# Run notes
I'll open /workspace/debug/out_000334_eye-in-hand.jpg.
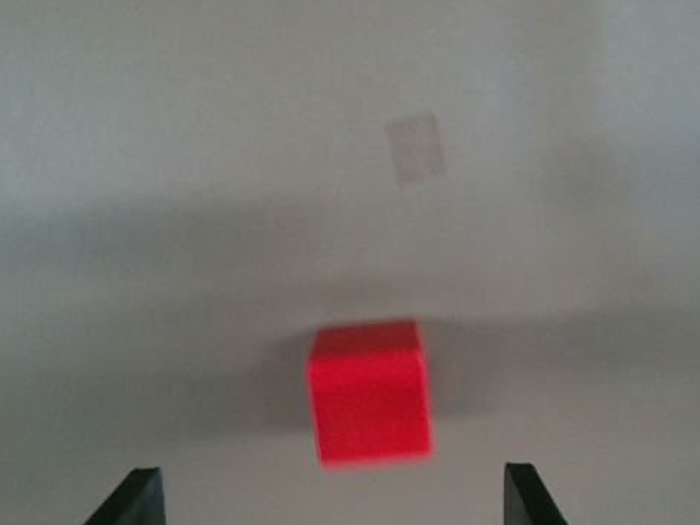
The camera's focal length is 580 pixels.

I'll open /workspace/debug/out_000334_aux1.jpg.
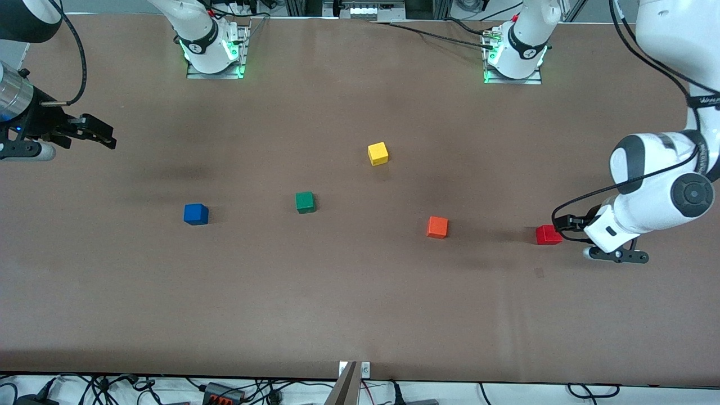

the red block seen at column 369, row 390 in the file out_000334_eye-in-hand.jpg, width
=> 5.0 cm
